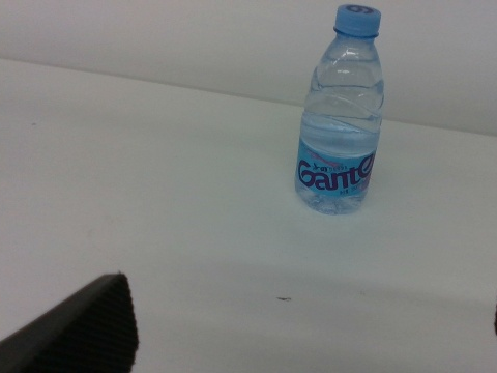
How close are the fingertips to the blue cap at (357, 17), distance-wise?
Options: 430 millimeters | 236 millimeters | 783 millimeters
236 millimeters

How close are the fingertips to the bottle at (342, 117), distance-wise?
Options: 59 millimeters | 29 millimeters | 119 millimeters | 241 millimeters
241 millimeters

